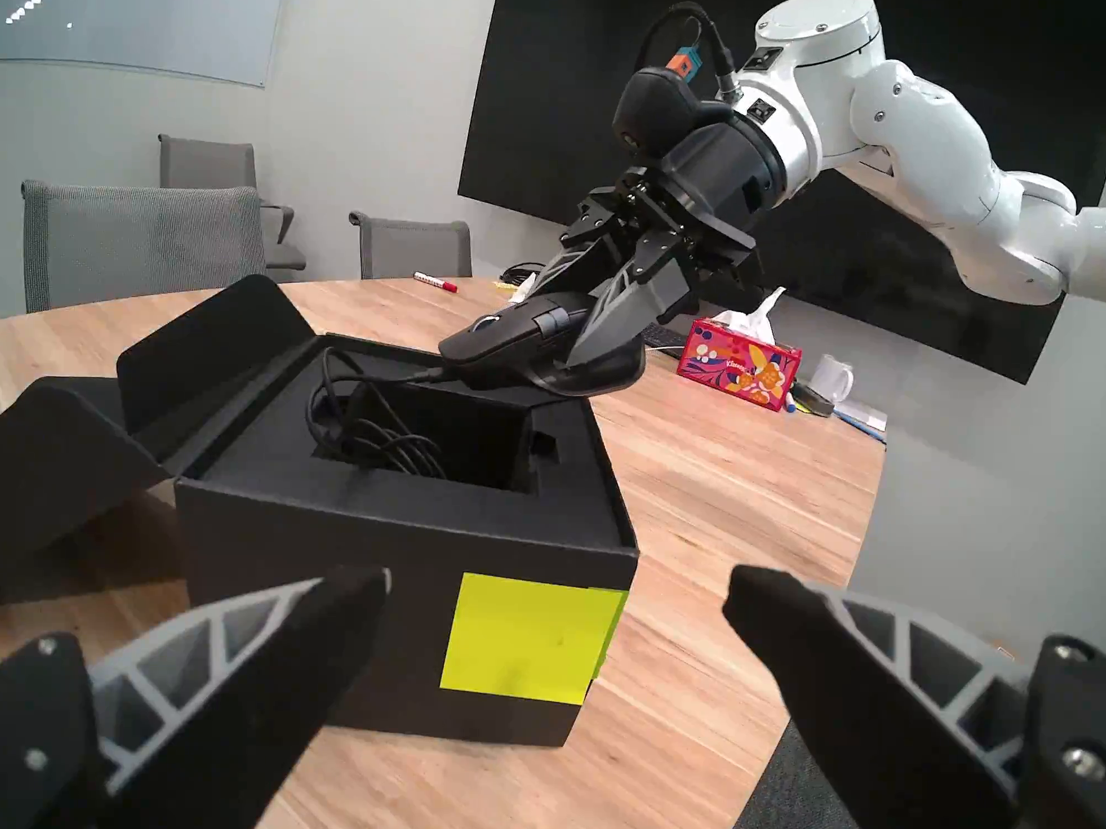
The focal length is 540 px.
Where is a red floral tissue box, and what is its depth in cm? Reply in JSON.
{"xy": [737, 363], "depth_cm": 109.8}
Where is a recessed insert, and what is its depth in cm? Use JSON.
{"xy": [487, 438], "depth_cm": 40.1}
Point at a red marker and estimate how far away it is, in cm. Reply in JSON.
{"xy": [438, 282], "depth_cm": 134.6}
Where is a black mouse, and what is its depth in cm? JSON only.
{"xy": [517, 346], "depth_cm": 28.3}
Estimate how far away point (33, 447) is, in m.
0.20
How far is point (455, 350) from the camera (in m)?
0.29
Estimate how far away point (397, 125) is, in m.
1.95
